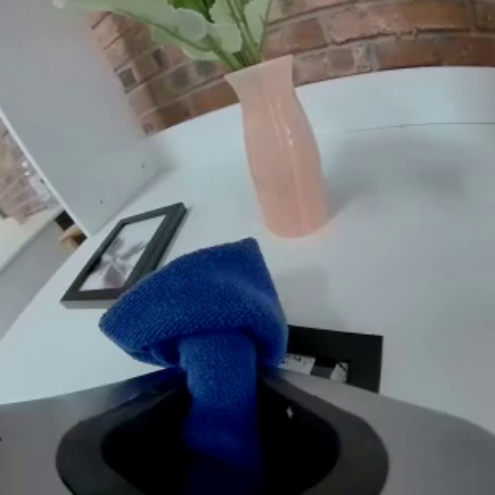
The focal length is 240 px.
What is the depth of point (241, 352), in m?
0.09
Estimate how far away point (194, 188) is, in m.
0.35
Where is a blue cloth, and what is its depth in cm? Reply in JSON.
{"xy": [206, 314], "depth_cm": 8.9}
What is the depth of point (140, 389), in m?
0.08
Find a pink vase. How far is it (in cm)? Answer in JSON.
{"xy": [284, 158], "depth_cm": 15.6}
